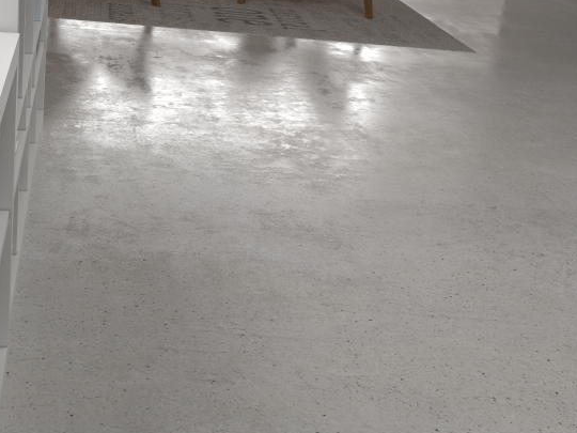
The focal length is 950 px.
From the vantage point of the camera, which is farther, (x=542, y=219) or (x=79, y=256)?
(x=542, y=219)

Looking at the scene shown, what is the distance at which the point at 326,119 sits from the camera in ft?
12.5

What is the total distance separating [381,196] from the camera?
311cm

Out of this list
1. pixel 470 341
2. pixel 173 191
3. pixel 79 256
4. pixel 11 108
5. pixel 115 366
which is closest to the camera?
pixel 11 108

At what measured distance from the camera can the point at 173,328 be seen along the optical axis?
7.18 ft

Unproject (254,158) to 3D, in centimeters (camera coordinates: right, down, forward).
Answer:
(-12, -20, 329)

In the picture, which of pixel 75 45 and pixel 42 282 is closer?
pixel 42 282

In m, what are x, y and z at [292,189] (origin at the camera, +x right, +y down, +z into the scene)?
(0.01, -0.09, 3.06)

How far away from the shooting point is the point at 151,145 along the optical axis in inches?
129

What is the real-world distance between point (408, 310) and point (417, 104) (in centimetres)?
197

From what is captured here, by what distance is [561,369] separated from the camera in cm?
222

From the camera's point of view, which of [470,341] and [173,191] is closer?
[470,341]

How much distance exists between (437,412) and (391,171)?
1448 mm

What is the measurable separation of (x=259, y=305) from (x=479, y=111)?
2.20 meters

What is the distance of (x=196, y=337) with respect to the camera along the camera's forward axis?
2167mm

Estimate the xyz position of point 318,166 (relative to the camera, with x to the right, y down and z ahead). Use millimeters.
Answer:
(107, -176, 3295)

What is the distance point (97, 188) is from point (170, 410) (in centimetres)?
113

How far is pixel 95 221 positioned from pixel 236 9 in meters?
3.28

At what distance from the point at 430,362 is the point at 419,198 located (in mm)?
1031

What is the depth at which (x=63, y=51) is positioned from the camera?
168 inches

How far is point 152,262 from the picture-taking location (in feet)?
8.13

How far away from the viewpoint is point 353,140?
360 centimetres

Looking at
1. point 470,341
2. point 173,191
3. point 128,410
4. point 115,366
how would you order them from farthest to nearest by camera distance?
1. point 173,191
2. point 470,341
3. point 115,366
4. point 128,410
